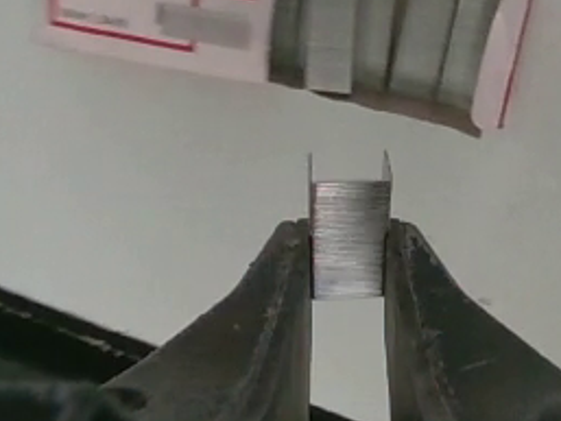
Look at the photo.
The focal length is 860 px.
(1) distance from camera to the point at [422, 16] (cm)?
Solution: 21.2 centimetres
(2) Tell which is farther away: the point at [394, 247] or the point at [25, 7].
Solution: The point at [25, 7]
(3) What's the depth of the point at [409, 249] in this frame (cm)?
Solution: 12.7 centimetres
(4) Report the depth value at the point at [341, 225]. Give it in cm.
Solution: 14.1 centimetres
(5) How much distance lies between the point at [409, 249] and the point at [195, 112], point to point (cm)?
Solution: 12.9 centimetres
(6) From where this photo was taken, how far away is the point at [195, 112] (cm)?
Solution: 24.4 centimetres
